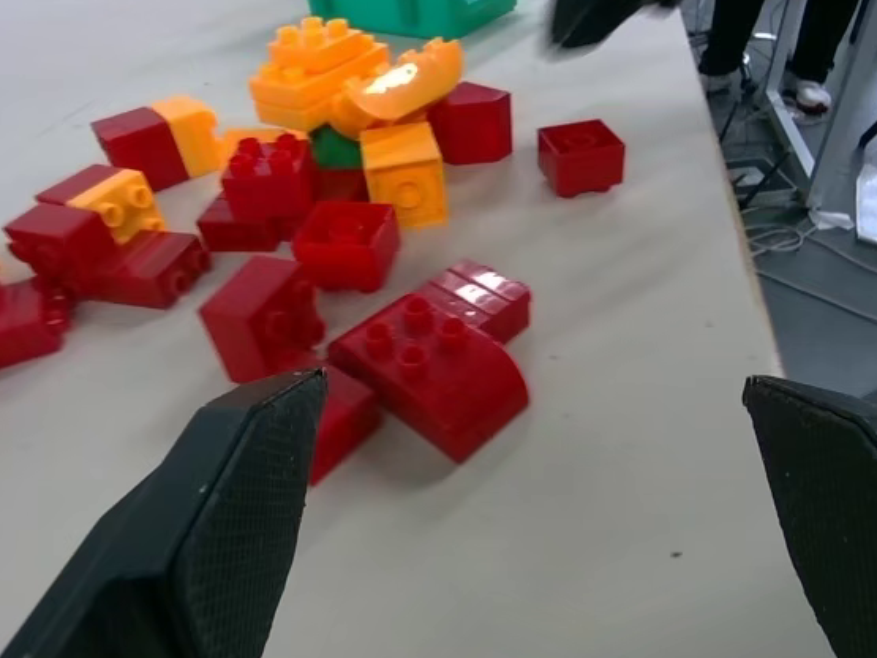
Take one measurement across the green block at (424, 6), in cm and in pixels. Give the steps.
True span ≈ 15.9 cm
Edges: (310, 6), (514, 6)
Span in pixels = 514 - 310 = 204 px
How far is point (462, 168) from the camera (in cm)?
30.4
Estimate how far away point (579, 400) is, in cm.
19.3
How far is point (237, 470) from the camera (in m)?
0.07
